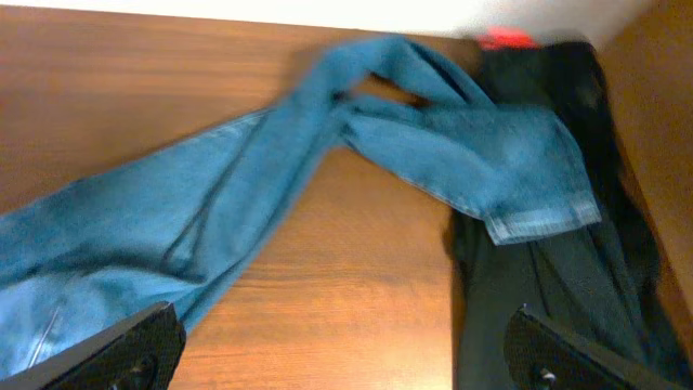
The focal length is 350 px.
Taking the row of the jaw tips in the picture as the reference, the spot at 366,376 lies below it.
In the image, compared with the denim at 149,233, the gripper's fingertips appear lower.
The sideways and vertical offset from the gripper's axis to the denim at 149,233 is 22.8 cm left and 14.1 cm down.
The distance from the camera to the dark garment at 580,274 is 42.7 cm.
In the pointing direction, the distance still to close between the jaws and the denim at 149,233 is 28.0 cm.
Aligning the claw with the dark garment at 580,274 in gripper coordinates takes 29.0 cm right and 19.6 cm down.
